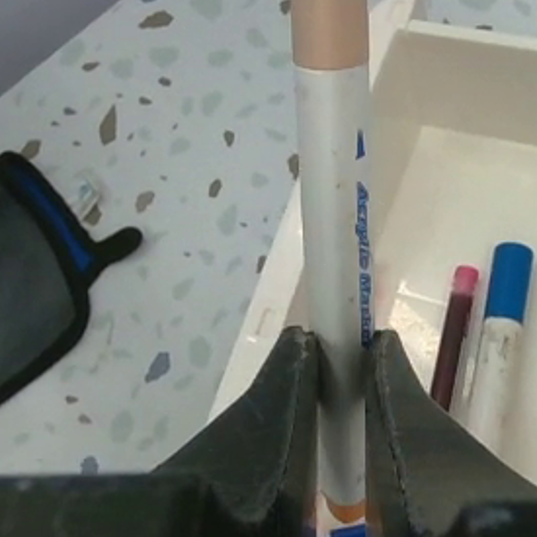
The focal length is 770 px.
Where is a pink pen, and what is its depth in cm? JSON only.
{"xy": [465, 278], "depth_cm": 29.6}
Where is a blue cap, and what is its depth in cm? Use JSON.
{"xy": [514, 258], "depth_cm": 28.9}
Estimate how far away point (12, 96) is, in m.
0.58
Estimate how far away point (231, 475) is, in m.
0.08
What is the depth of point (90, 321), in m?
0.50
